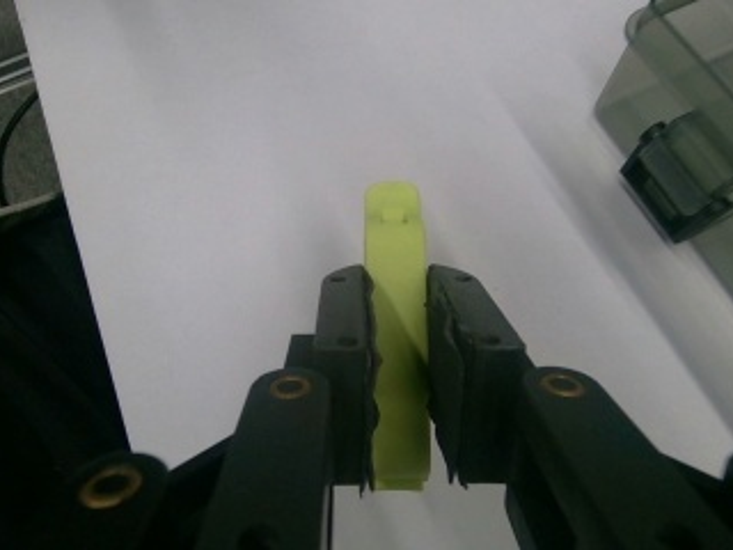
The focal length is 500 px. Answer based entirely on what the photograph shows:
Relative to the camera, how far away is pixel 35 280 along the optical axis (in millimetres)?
242

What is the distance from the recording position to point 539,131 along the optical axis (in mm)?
159

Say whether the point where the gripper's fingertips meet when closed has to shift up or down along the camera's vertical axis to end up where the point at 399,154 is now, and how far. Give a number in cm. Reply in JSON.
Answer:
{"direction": "up", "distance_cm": 4.7}

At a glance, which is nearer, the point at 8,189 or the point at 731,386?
the point at 731,386

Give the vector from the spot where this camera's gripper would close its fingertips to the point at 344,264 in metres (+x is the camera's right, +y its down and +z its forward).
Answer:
(-0.012, -0.012, 0.035)

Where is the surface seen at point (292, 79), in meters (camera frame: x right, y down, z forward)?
(-0.026, -0.068, 0.171)

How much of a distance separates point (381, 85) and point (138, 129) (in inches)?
3.32

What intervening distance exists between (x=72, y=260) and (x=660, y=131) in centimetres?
26.3

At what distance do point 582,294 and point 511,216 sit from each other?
3.0cm

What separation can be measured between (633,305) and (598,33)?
0.096 metres

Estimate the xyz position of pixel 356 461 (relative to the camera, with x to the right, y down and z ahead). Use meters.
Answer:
(-0.002, 0.028, 0.073)

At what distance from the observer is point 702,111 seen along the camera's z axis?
11.6 cm

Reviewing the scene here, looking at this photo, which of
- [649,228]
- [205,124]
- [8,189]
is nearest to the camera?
[649,228]

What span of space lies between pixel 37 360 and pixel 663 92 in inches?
9.52

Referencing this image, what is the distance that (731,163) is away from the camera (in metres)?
0.113

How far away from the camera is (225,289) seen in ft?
0.480

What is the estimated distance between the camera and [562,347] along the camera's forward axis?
13.6cm

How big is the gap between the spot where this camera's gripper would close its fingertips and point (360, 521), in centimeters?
5.4

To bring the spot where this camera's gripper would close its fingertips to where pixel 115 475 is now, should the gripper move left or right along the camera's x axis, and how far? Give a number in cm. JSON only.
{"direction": "left", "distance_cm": 3.4}

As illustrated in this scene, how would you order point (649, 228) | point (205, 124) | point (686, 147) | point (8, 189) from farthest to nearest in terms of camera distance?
point (8, 189), point (205, 124), point (649, 228), point (686, 147)

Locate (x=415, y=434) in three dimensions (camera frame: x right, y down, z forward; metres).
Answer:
(0.008, 0.028, 0.087)

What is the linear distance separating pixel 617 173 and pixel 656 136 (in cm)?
2.9

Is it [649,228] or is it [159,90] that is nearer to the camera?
[649,228]

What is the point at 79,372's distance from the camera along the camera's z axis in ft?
0.684

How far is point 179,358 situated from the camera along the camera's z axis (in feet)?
0.460

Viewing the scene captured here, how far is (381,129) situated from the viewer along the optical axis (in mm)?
163

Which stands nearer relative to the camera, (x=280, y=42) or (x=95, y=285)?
(x=95, y=285)
